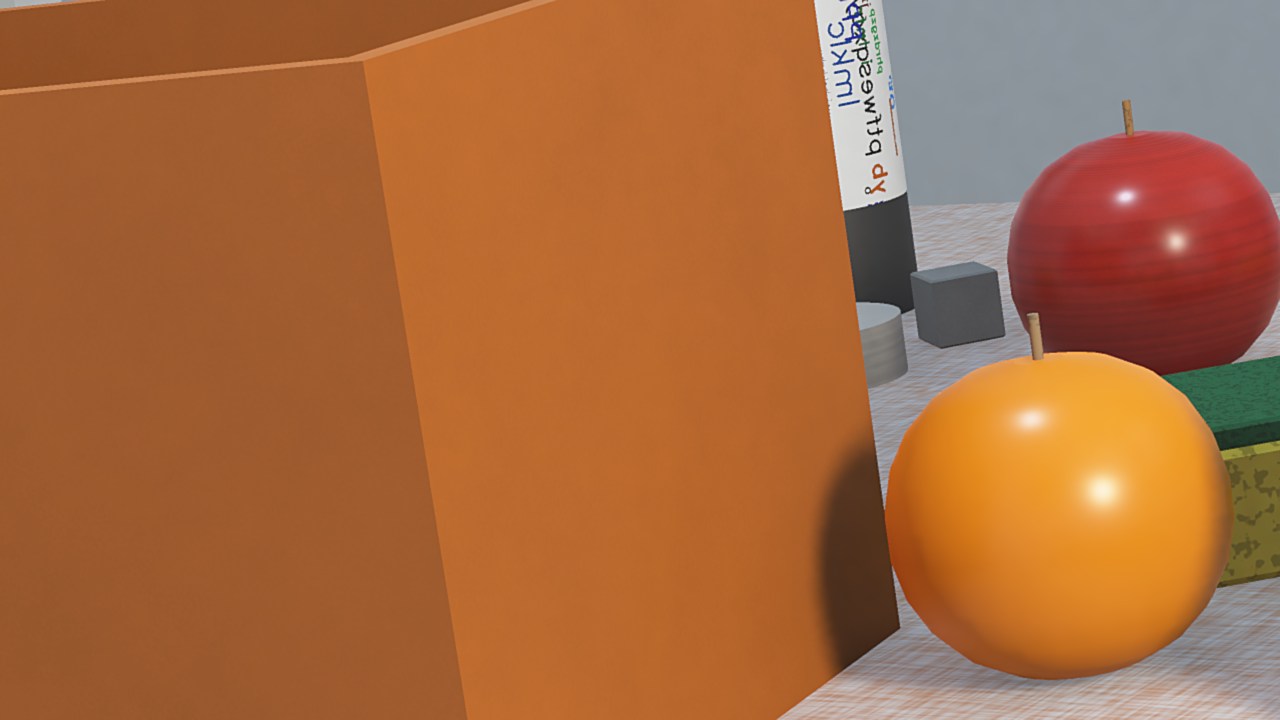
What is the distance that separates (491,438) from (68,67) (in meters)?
0.273

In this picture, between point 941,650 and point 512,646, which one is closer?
point 512,646

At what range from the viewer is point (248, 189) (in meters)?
0.740

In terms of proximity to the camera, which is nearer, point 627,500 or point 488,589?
point 488,589

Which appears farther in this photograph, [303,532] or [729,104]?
[729,104]

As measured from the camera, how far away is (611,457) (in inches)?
31.52

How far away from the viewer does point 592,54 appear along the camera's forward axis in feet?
2.628

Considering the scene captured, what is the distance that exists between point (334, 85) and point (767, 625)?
195 millimetres

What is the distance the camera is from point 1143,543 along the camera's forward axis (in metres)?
0.828

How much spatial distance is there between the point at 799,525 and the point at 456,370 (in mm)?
154

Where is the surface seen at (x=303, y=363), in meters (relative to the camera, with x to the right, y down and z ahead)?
(-0.065, 0.001, 0.743)

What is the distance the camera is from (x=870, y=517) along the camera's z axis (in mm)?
913

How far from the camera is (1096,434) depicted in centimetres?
83.0

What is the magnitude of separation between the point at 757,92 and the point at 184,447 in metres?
0.177

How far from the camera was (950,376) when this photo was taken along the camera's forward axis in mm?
1215

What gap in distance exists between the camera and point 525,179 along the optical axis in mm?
774

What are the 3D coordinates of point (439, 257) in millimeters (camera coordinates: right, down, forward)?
(-39, -20, 743)
